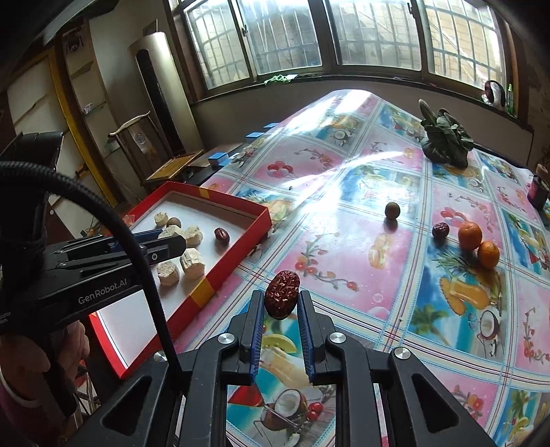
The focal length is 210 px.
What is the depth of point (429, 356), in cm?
12.9
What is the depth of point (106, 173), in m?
1.354
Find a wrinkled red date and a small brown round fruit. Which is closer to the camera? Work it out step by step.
Wrinkled red date: at (281, 292), depth ≈ 11.8 cm
Small brown round fruit: at (392, 211), depth ≈ 23.4 cm
Depths: 11.8 < 23.4
Closer: wrinkled red date
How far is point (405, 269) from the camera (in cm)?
19.2
